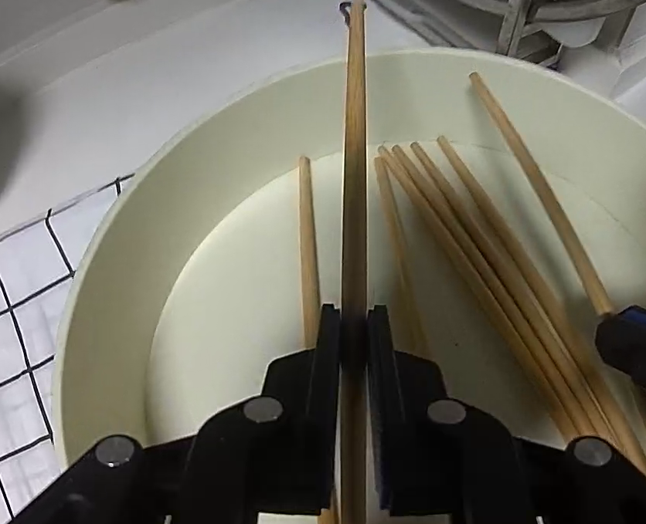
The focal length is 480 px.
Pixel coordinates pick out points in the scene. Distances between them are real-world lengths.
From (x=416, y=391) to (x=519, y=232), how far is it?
0.164 m

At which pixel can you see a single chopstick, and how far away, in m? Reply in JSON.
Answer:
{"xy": [355, 162], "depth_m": 0.148}

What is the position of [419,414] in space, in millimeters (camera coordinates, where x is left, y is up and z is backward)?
(-16, -27, -78)

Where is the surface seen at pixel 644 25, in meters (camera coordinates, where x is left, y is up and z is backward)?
(-0.239, 0.169, -0.258)

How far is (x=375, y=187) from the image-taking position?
23.5 cm

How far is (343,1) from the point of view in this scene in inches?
13.86

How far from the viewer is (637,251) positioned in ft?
0.700

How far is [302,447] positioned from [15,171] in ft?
1.034

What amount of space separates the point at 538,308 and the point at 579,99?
10.4 cm

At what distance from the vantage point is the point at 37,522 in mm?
54

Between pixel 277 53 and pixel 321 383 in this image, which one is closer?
pixel 321 383

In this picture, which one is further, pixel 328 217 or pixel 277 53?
pixel 277 53

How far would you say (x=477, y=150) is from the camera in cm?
24.3

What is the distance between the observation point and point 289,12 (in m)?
0.352

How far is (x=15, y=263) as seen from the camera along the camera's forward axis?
0.231 meters

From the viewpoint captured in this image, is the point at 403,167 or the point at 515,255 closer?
the point at 515,255

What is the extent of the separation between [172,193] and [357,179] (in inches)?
3.47

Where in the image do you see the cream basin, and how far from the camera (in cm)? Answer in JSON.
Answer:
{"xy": [107, 270], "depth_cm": 16.8}

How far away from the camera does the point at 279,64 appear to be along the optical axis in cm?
32.3
